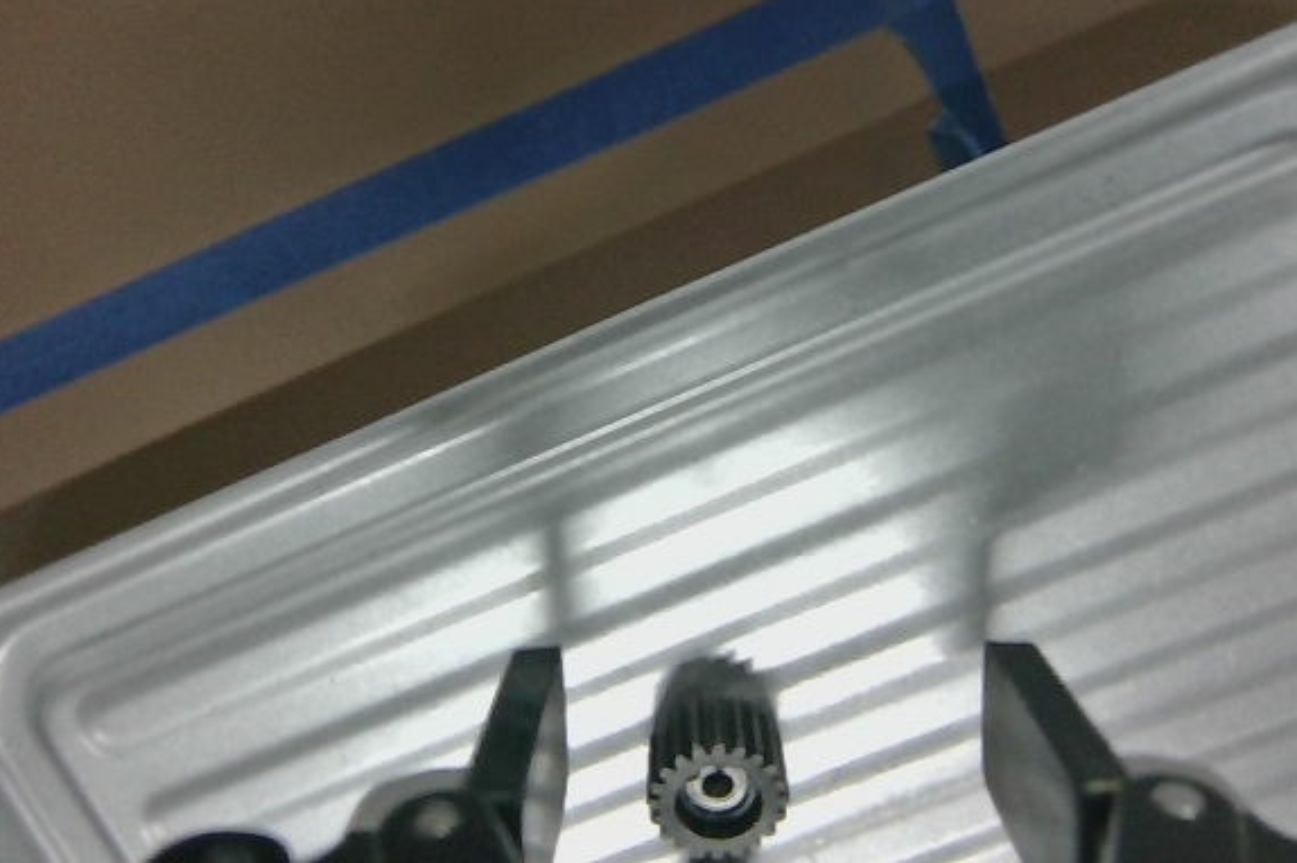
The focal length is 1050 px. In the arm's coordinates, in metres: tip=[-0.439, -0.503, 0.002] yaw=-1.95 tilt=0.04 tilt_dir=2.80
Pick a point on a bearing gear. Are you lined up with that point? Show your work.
Bearing gear: at (717, 773)
Where the gripper would land: (768, 678)
Gap right in the picture ≈ -0.009 m
Gap up in the picture ≈ -0.012 m
Picture right, in the arm's axes = (cos(yaw), sin(yaw)) = (cos(-1.95), sin(-1.95)) = (-0.370, -0.929)
Picture up, in the arm's axes = (-sin(yaw), cos(yaw)) = (0.929, -0.370)
Move = gap right × picture right + gap up × picture up = -0.009 × (-0.370, -0.929) + (-0.012) × (0.929, -0.370) = (-0.008, 0.013) m
Goal = tip + move = (-0.439, -0.503) + (-0.008, 0.013) = (-0.447, -0.490) m
Length of the move = √((-0.008)² + 0.013²) = 0.015 m
Lined up (within 0.02 m)? 0.015 < 0.02, so yes
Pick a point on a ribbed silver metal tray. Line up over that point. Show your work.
Ribbed silver metal tray: at (1144, 410)
Where the gripper would land: (768, 678)
Gap right in the picture ≈ 0.056 m
Gap up in the picture ≈ 0.043 m
Picture right, in the arm's axes = (cos(yaw), sin(yaw)) = (cos(-1.95), sin(-1.95)) = (-0.370, -0.929)
Picture up, in the arm's axes = (-sin(yaw), cos(yaw)) = (0.929, -0.370)
Move = gap right × picture right + gap up × picture up = 0.056 × (-0.370, -0.929) + 0.043 × (0.929, -0.370) = (0.019, -0.068) m
Goal = tip + move = (-0.439, -0.503) + (0.019, -0.068) = (-0.420, -0.571) m
Length of the move = √(0.019² + (-0.068)²) = 0.071 m
Lined up to begin with (within 0.02 m)? 0.071 ≥ 0.02, so no
